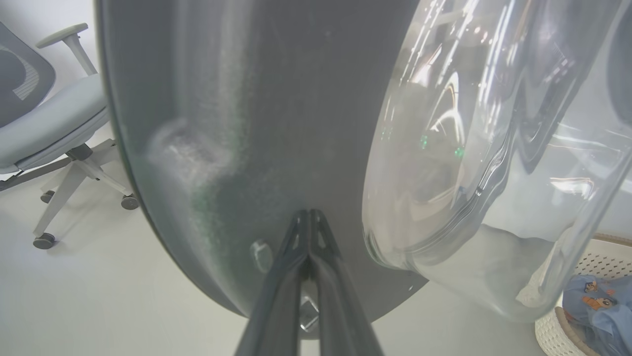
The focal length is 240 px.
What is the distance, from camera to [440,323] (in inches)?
17.75

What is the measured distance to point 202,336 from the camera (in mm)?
545

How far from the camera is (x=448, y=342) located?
1.398 ft

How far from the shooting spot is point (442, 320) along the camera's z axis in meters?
0.45

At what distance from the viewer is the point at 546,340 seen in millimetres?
379
